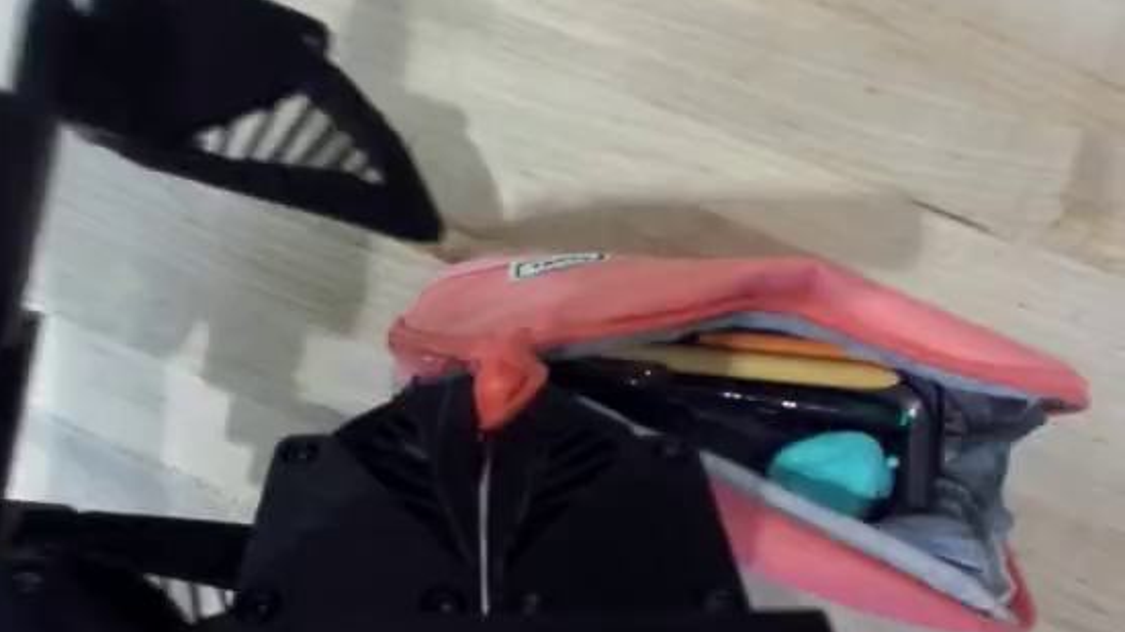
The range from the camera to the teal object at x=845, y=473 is 11 in.
